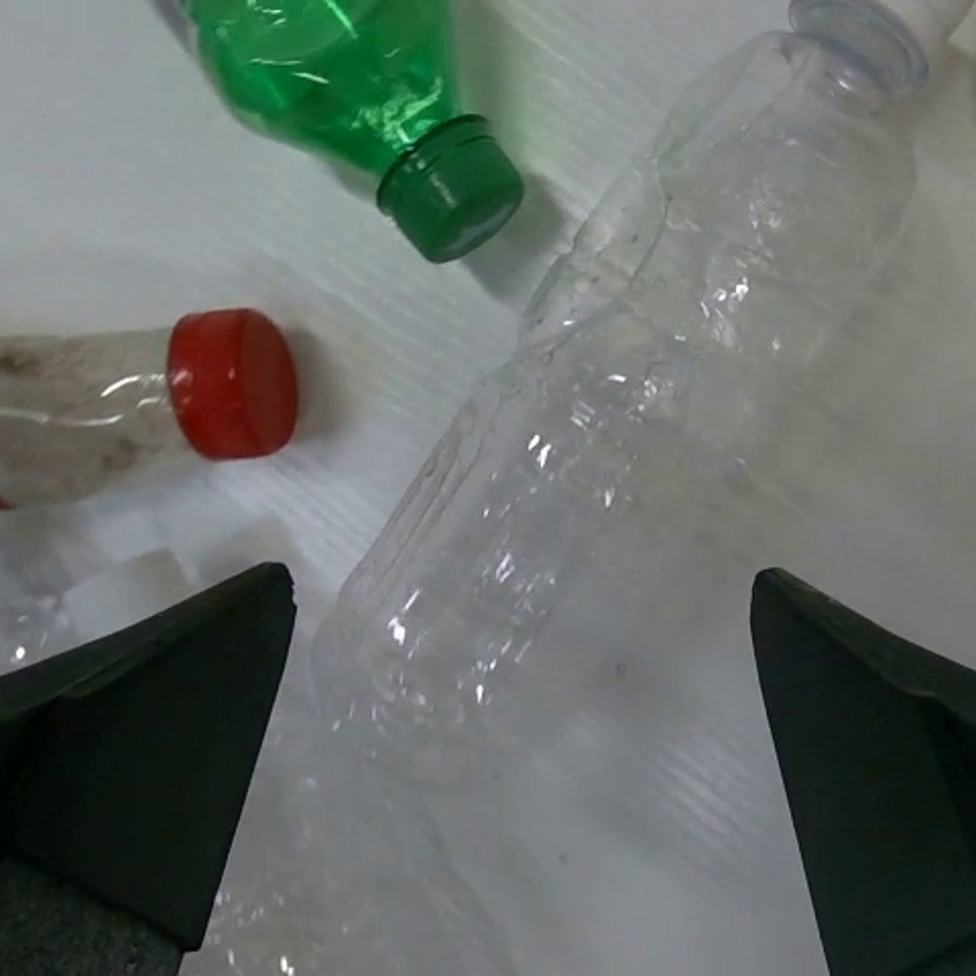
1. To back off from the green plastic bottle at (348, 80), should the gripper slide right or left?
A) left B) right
B)
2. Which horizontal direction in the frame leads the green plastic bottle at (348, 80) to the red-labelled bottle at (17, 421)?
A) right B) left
B)
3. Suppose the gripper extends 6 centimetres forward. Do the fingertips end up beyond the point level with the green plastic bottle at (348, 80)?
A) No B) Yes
A)
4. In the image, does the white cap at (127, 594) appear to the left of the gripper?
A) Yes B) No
A)
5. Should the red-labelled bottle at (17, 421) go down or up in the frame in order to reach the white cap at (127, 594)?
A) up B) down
B)
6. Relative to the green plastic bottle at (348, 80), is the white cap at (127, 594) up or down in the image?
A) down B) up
A)
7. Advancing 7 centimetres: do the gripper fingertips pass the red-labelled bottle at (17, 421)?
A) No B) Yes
B)
